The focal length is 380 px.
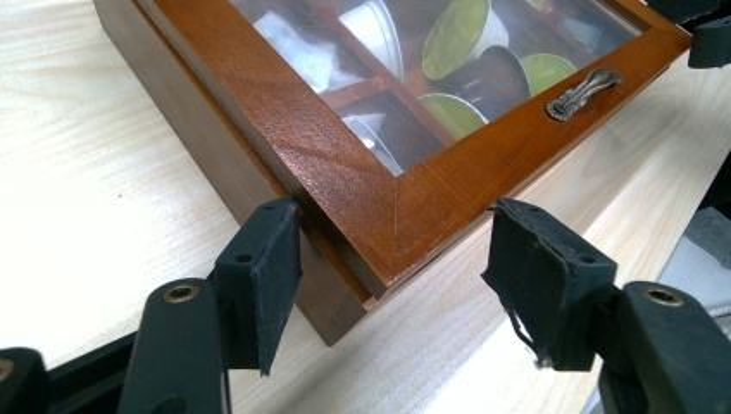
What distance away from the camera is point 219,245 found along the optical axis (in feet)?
0.48

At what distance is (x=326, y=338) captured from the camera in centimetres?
13.5

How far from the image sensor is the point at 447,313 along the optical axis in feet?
0.53

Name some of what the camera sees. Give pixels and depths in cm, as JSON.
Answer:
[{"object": "small metal handle", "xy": [583, 90], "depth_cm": 14.2}]

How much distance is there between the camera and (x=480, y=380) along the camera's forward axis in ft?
0.49

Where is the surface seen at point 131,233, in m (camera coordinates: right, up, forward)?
(-0.088, -0.010, 0.140)

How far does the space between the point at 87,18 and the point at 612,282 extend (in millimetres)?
247

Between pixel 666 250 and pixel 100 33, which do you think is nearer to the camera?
pixel 100 33

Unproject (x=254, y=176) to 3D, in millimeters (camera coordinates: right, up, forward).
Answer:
(-30, 8, 102)

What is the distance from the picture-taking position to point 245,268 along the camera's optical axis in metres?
0.07

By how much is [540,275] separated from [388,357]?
3.38 inches

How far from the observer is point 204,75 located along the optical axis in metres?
0.10

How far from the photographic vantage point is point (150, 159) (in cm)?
15.8

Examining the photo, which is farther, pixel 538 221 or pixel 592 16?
pixel 592 16

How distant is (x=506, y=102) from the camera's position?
0.16 meters

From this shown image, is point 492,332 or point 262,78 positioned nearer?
point 262,78

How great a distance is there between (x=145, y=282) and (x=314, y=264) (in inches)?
3.02

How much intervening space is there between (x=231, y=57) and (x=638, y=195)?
0.26 m
